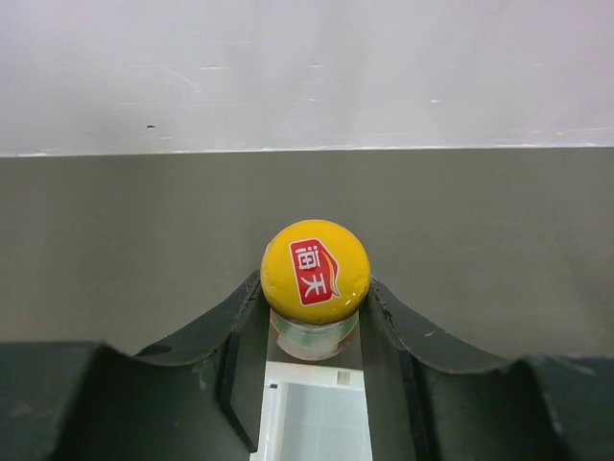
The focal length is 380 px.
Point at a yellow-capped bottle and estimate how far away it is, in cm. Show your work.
Position in the image: (314, 269)
Edge pixels: (263, 290), (367, 290)
Span in pixels = 367 - 263 = 104 px
Actual span ≈ 3.2 cm
Depth = focal length × actual span / span in pixels = 380 × 3.2 / 104 = 11.7 cm
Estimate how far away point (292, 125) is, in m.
0.31
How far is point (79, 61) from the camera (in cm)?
23.6
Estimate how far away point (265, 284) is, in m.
0.12
